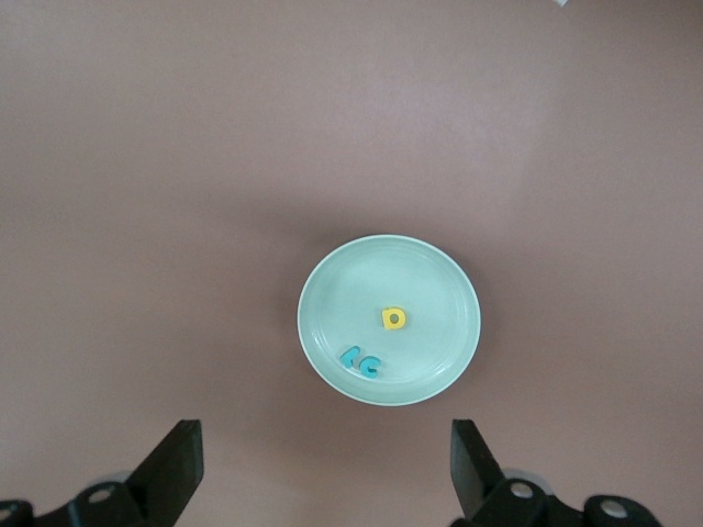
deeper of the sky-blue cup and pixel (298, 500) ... not in this picture
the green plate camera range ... 472 millimetres
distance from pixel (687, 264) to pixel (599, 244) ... 93 millimetres
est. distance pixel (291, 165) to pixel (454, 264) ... 200 millimetres
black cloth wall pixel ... no black cloth wall in this image
